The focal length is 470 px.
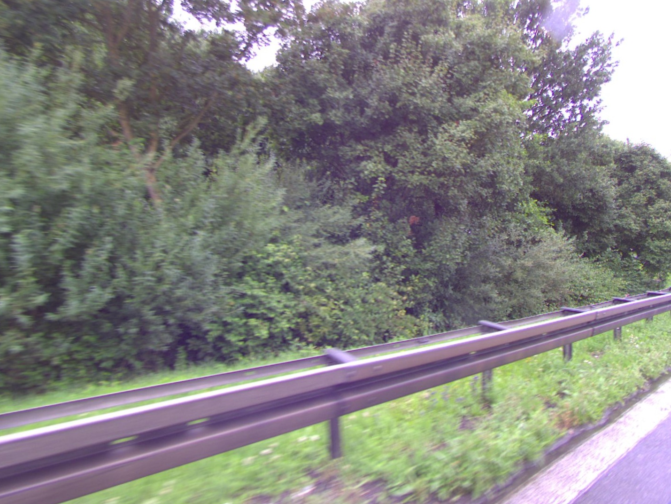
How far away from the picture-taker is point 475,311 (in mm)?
12978

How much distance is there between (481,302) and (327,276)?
19.2 ft

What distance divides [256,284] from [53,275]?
2955 mm

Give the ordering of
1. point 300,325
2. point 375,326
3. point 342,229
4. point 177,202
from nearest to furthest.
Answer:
point 177,202
point 300,325
point 375,326
point 342,229

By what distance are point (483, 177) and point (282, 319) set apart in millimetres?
7242

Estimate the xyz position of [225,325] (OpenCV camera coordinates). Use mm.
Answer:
(-1815, 1161, 7664)

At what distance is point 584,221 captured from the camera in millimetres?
22051

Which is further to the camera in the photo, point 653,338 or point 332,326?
point 332,326

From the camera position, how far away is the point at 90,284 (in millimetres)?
5883

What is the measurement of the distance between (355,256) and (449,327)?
4636 millimetres

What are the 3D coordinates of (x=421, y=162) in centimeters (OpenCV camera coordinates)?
(186, -186, 1010)

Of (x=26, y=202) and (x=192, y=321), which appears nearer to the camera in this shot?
(x=26, y=202)

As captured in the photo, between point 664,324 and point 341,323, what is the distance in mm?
5507

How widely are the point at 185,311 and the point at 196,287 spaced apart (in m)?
0.42

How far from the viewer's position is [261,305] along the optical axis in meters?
7.86

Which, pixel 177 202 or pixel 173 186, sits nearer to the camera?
pixel 177 202

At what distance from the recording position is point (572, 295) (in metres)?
15.8

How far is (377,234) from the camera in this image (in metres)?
10.4

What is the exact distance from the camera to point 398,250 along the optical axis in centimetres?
1033

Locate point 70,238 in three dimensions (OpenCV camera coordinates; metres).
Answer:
(-3.29, -0.16, 5.72)

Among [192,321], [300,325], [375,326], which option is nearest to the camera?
[192,321]

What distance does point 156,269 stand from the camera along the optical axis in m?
6.12

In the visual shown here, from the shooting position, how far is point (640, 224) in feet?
67.1
